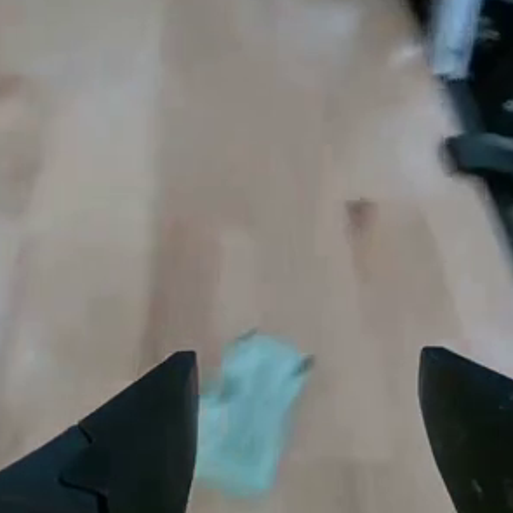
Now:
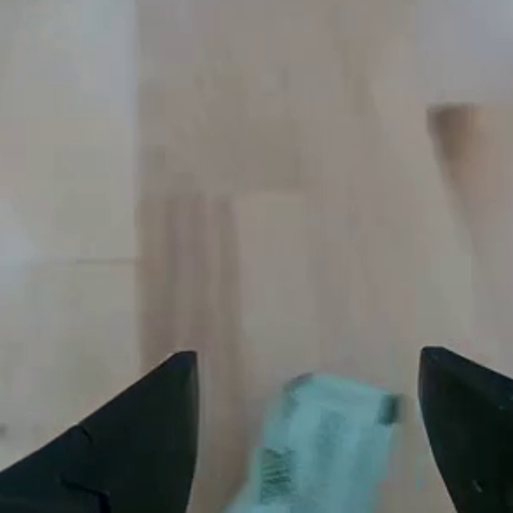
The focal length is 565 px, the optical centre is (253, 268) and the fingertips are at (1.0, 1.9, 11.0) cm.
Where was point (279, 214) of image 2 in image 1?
[242, 249]
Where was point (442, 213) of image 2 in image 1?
[348, 266]
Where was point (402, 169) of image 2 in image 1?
[324, 235]
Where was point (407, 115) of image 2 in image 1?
[330, 203]
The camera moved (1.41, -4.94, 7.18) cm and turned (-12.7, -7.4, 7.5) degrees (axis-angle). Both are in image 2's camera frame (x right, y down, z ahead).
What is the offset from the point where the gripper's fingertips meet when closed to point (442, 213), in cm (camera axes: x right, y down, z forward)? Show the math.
Same point in image 1: (348, 266)
Lens distortion: small
With the camera's turn undone = (348, 266) rotated by (12.7, 7.4, -7.5) degrees = (419, 118)
Disparity in y = 118 - 213 = -95 px
Pixels from centre = 118 - 268 = -150 px
Depth = (focal length * move down - pixels from centre * move ahead) / disparity = (565 * (-4.94) - (-150) * 7.18) / (-95) = (-2791.1 - (-1077)) / (-95) = -1714.1 / (-95) = 18.0 cm
Right of the camera = (x - centre x) * depth / focal length = (442 - 253) * 18.0 / 565 = 6.0 cm
Down from the camera = (y - centre y) * depth / focal length = (213 - 268) * 18.0 / 565 = -1.8 cm
From the fingertips = (right, down, depth) - fingertips = (6.0, -1.8, 18.0) - (1.0, 1.9, 11.0) = (5.0, -3.7, 7.0) cm
Between the fingers? no
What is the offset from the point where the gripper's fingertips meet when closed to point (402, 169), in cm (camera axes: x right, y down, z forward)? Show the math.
Same point in image 1: (324, 235)
Lens distortion: small
With the camera's turn undone = (324, 235) rotated by (12.7, 7.4, -7.5) degrees = (391, 88)
Disparity in y = 88 - 169 = -81 px
Pixels from centre = 88 - 268 = -180 px
Depth = (focal length * move down - pixels from centre * move ahead) / disparity = (565 * (-4.94) - (-180) * 7.18) / (-81) = (-2791.1 - (-1292.4)) / (-81) = -1498.7 / (-81) = 18.5 cm
Right of the camera = (x - centre x) * depth / focal length = (402 - 253) * 18.5 / 565 = 4.9 cm
Down from the camera = (y - centre y) * depth / focal length = (169 - 268) * 18.5 / 565 = -3.2 cm
From the fingertips = (right, down, depth) - fingertips = (4.9, -3.2, 18.5) - (1.0, 1.9, 11.0) = (3.9, -5.1, 7.5) cm
Between the fingers? no
